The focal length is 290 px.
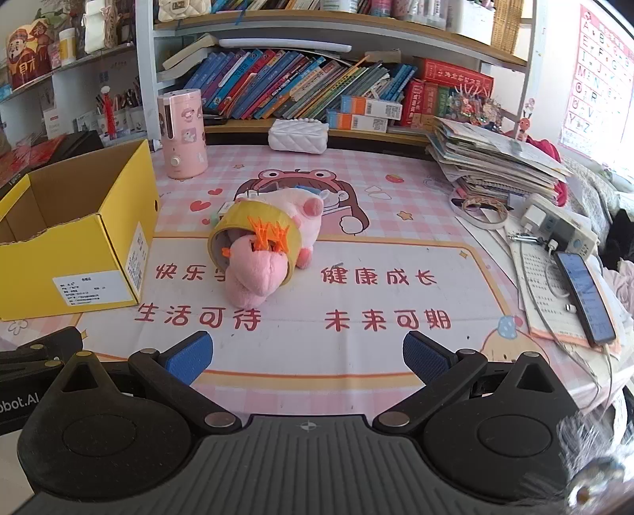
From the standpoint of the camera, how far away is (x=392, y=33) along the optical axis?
544 mm

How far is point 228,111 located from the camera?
661mm

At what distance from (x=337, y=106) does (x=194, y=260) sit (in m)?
0.535

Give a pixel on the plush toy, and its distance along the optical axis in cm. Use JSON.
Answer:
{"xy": [258, 277], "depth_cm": 26.2}

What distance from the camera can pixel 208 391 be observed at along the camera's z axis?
0.219 metres

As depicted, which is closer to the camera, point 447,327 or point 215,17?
point 447,327

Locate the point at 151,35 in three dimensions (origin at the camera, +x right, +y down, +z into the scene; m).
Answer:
(-0.359, -0.528, 0.458)

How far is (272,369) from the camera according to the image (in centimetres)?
24.0

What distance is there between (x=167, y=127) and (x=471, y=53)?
766 mm

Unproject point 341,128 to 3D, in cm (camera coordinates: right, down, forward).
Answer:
(8.2, -31.6, 64.1)

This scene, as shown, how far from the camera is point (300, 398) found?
221 mm

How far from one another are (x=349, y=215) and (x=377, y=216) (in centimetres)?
4.2

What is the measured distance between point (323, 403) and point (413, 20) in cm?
68.7

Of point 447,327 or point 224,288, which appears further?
point 224,288

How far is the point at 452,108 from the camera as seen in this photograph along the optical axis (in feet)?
1.959

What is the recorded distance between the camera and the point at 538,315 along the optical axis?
0.917 feet

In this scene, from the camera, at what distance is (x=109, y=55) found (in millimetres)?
595

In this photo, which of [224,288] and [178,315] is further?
[224,288]

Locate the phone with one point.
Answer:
[587,293]
